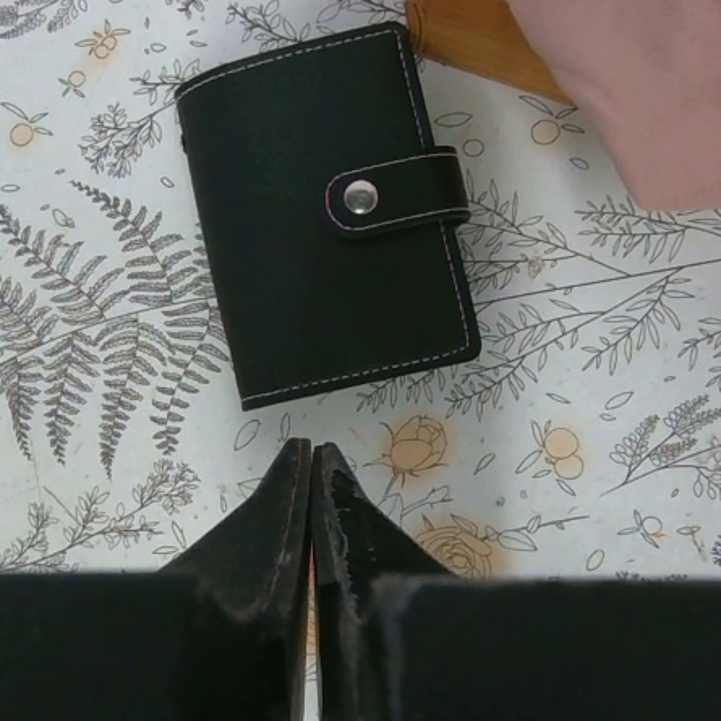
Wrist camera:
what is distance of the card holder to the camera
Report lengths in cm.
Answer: 20.8 cm
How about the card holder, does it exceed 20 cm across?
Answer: No
